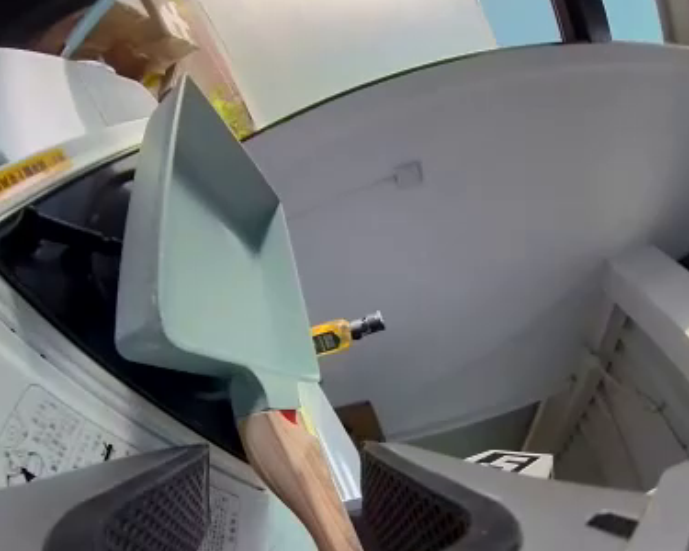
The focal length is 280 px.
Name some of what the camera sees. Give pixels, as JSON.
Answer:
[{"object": "handle", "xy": [318, 507]}]

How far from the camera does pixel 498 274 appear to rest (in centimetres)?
135.1

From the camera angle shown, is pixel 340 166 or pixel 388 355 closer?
pixel 340 166

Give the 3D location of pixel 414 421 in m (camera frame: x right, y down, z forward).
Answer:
(0.559, 1.079, 1.923)

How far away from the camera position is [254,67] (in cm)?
105.0

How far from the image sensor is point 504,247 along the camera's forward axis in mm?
1279

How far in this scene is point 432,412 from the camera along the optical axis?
1879 mm

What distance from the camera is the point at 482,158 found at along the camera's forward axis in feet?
3.540

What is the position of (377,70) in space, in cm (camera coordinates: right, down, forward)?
(17.3, -90.1, 112.2)

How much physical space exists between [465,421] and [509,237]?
1523mm

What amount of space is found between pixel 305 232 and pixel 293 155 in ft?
1.022

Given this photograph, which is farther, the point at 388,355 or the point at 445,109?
the point at 388,355

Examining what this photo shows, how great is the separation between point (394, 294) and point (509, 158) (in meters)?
0.780

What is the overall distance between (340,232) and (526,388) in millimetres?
1859

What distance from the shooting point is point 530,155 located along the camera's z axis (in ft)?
3.553

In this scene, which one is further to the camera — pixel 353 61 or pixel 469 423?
pixel 469 423

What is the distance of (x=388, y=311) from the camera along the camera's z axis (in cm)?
139.3

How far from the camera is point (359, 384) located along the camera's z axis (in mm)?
1647
